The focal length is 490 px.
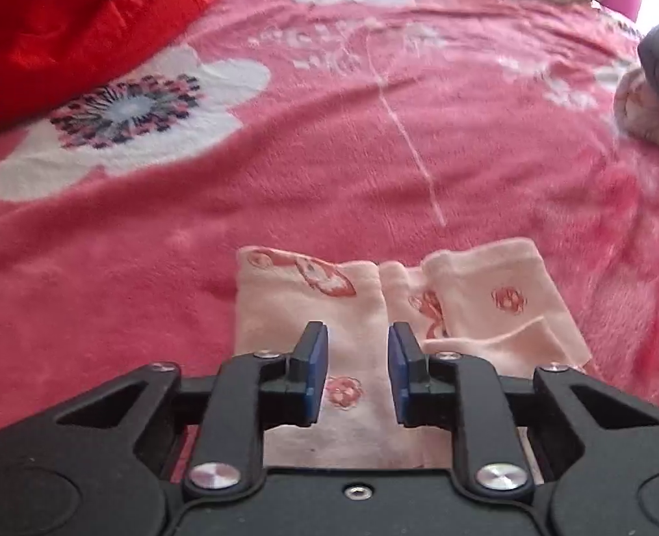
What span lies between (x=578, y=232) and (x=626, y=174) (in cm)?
9.6

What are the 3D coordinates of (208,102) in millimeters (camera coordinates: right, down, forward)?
(-93, -124, 345)

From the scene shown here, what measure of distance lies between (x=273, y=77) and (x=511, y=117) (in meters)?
0.199

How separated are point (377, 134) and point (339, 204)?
80 mm

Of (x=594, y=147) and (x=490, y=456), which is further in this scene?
(x=594, y=147)

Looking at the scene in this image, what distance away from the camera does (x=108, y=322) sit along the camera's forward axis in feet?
0.655

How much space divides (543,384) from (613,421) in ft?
0.054

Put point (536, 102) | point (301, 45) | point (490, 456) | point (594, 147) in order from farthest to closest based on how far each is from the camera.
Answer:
point (301, 45), point (536, 102), point (594, 147), point (490, 456)

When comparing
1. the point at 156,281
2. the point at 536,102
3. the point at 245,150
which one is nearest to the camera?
the point at 156,281

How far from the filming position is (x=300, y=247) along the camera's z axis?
0.241 m

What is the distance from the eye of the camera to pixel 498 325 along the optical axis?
209 millimetres

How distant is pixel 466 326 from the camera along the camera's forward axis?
0.207 meters

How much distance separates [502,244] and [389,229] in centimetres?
6.0

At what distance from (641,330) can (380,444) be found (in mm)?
153

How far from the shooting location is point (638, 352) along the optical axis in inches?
8.10

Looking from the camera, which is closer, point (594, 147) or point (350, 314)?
point (350, 314)

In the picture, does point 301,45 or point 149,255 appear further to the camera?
point 301,45

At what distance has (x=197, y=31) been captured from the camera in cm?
45.0

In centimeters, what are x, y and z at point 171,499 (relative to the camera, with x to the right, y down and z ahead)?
(-2.2, 3.2, 6.0)

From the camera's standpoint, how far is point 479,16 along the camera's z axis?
0.554 metres

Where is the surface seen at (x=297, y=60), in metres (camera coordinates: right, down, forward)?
(-0.030, -0.184, 0.405)

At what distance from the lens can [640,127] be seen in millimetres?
366

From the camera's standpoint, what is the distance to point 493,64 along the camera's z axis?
44.2 cm
